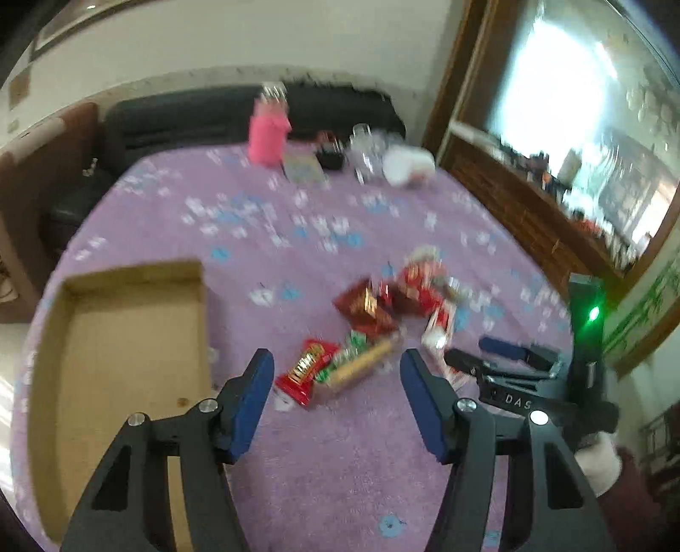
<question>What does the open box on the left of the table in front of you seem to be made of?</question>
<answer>Cardboard</answer>
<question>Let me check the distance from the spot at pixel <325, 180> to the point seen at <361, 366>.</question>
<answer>40.9 centimetres</answer>
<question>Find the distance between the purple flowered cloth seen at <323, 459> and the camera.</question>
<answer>18.5 centimetres</answer>
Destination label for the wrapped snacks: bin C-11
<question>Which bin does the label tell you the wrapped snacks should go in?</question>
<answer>Bin C-11</answer>
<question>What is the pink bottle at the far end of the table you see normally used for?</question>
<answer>Holding drinks</answer>
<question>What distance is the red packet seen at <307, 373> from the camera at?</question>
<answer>22.0 centimetres</answer>
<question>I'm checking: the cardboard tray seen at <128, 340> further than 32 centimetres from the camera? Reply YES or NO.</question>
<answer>NO</answer>
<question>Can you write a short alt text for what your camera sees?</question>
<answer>A gripper reaches over a table with a flowered cloth, an open box and a cluster of wrapped snacks.</answer>
